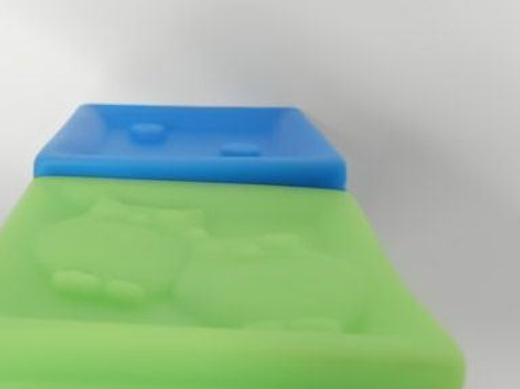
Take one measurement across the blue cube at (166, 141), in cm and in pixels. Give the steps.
True size ≈ 5.1 cm
Endpoints: (54, 136), (336, 149)
Size in pixels = √((336 − 54)² + (149 − 136)²) = 282 px
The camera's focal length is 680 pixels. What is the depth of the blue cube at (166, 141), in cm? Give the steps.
Depth = focal length × true size / size in pixels = 680 × 5.1 / 282 = 12.3 cm
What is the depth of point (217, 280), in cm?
8.1
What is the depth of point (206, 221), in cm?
9.6
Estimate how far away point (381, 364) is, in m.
0.071
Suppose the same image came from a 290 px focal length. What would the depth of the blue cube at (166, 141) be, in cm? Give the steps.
Depth = focal length × true size / size in pixels = 290 × 5.1 / 282 = 5.2 cm
